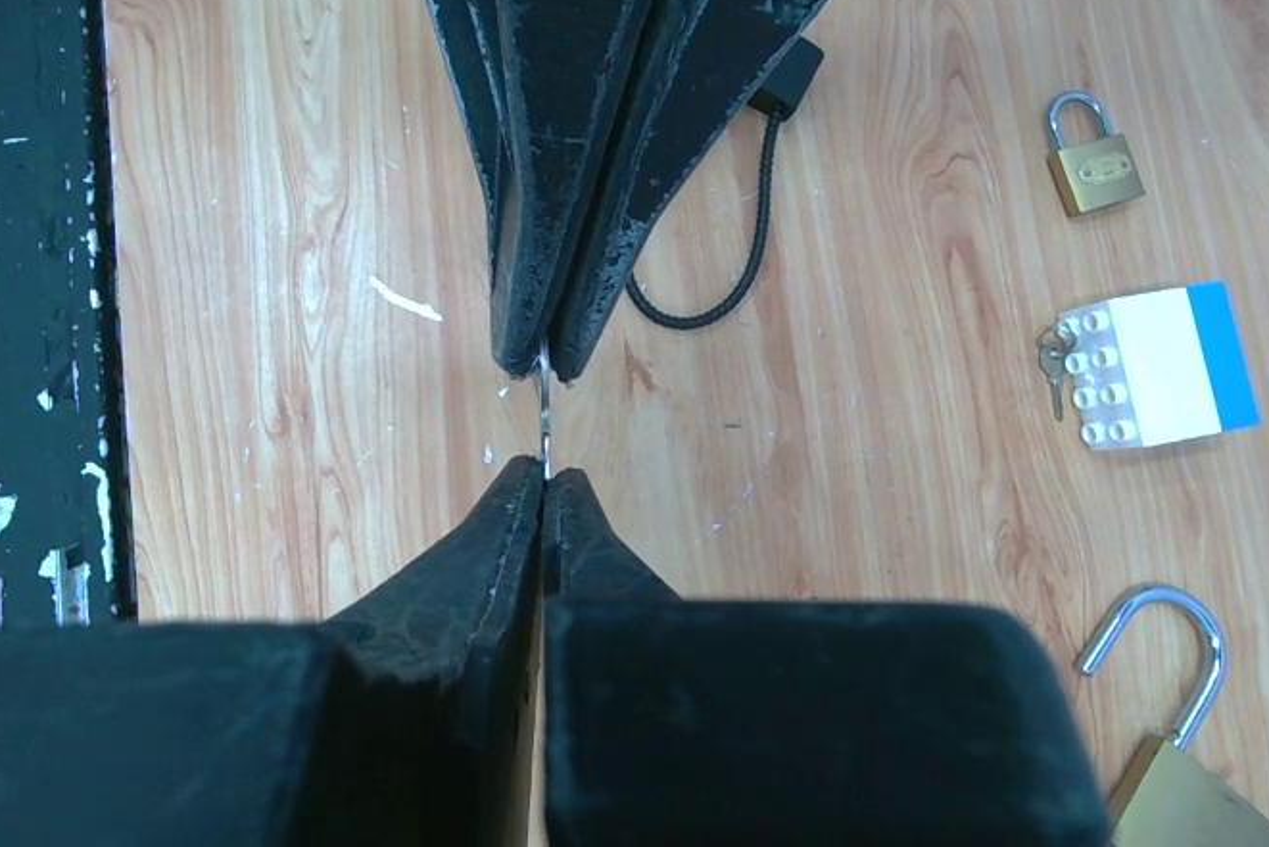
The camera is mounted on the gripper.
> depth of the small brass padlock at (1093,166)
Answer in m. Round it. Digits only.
0.38
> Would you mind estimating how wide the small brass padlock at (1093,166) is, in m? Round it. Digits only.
0.04
